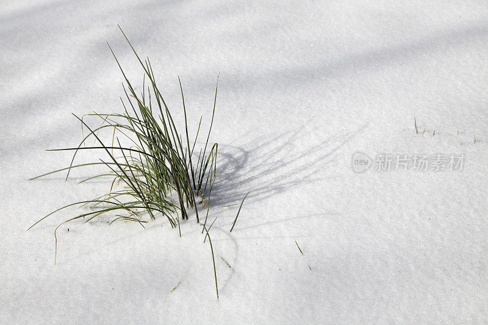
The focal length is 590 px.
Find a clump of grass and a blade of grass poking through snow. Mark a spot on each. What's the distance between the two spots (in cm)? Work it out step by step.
Clump of grass: at (146, 160), depth ≈ 70.7 cm
Blade of grass poking through snow: at (213, 260), depth ≈ 65.4 cm
Difference across the image ≈ 13.7 cm
Depth difference = 70.7 - 65.4 = 5.3 cm
Straight-line distance = √(difference across the image² + depth difference²) = √(13.7² + 5.3²) = 14.7 cm
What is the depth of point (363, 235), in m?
0.712
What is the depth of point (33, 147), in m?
0.843
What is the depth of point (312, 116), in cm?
87.3
